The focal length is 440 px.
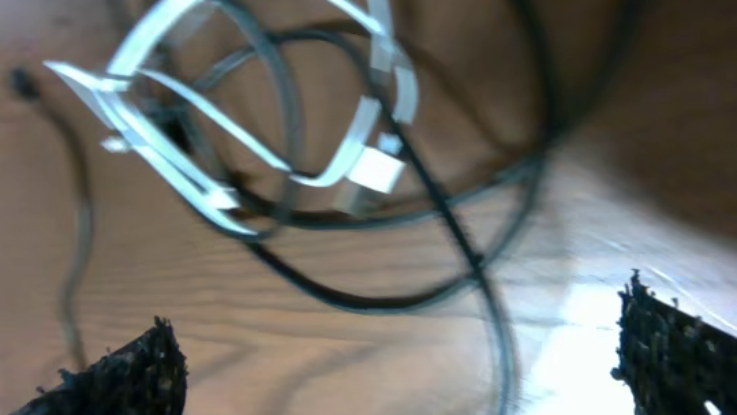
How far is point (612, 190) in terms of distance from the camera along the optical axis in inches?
4.99

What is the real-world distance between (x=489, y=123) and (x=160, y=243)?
0.682ft

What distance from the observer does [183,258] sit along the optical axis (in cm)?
25.4

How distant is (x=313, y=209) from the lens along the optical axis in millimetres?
194

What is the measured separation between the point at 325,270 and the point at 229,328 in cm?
8.0

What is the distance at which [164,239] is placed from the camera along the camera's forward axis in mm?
261

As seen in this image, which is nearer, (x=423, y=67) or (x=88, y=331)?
(x=423, y=67)

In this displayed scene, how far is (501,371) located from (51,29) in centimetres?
34.2

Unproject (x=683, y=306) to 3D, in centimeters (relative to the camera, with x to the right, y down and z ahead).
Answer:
(8.9, 2.8, 12.2)

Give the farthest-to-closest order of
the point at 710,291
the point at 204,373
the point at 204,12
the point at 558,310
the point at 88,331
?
the point at 88,331 > the point at 204,373 > the point at 204,12 > the point at 558,310 > the point at 710,291

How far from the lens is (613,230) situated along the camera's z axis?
12.8 centimetres

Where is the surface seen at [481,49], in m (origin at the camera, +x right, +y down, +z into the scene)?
(0.037, -0.051, 0.141)

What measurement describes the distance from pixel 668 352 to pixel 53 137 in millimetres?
374

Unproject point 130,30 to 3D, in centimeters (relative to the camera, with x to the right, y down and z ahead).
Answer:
(-13.2, -9.9, 24.6)

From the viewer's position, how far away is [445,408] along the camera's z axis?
0.173 metres

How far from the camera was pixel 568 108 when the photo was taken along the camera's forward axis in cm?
12.9

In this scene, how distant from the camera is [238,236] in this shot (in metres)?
0.220

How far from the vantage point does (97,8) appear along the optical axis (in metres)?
0.262

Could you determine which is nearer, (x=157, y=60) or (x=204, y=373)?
(x=157, y=60)

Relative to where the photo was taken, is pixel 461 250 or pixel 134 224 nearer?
pixel 461 250

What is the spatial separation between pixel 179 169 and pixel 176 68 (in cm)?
5.2

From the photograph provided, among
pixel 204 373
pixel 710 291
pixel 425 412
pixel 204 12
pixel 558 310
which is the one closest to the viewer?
pixel 710 291

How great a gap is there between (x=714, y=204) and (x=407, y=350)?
0.116 m
